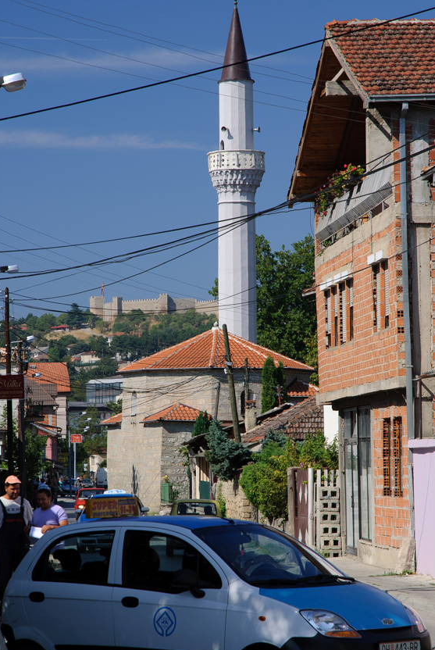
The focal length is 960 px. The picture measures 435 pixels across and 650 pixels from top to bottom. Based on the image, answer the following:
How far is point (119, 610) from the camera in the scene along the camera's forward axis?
25.6ft

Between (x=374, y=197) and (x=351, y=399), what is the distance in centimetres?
544

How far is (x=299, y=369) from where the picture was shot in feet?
218

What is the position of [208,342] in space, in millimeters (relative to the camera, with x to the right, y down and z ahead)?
(-619, 1267, 69424)

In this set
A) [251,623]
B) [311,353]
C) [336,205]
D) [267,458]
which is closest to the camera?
[251,623]

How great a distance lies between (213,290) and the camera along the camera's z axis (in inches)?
3150

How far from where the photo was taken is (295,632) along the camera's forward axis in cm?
706

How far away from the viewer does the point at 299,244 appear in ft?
249

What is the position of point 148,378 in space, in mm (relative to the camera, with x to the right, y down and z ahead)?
(-4937, 3844, 69197)

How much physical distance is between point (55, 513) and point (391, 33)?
1456 centimetres

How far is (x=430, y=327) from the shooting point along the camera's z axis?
66.4 feet

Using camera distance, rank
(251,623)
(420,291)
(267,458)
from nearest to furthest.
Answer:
(251,623) → (420,291) → (267,458)

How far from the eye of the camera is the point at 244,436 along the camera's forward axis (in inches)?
1788

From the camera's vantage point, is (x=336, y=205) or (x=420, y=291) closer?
(x=420, y=291)

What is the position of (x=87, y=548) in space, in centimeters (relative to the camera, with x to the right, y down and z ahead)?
(-112, 192, 825)

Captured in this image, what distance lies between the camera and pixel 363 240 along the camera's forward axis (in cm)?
2221

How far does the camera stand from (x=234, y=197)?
7938cm

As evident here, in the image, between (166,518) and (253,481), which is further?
(253,481)

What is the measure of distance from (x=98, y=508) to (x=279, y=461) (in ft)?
24.6

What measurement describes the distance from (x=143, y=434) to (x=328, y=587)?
60979 mm

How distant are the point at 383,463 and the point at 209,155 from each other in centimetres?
6055

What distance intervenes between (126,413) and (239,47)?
30.9 m

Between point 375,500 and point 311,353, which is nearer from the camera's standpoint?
point 375,500
